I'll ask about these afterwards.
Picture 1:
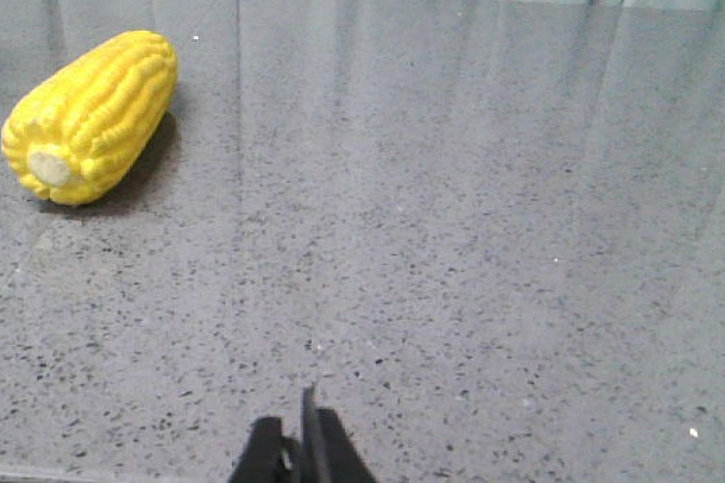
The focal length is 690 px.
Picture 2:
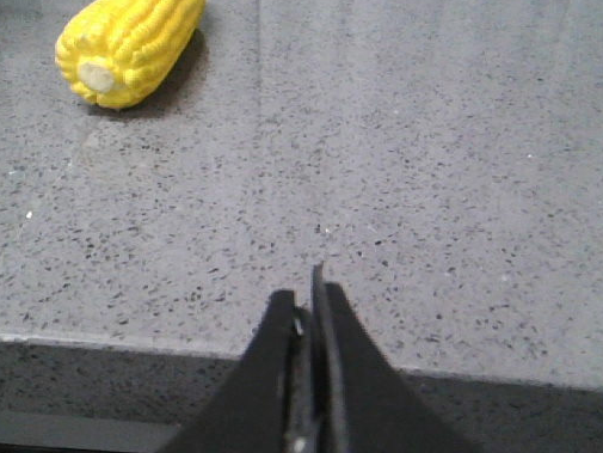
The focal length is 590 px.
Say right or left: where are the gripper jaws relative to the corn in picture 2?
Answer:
right
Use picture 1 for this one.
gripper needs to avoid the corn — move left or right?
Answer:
right
